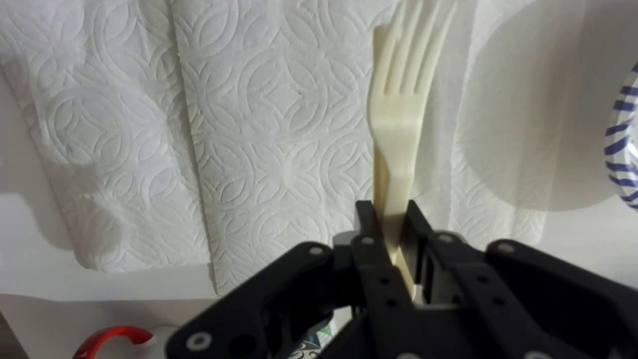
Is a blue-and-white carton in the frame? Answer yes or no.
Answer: No.
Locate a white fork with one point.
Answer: column 397, row 126
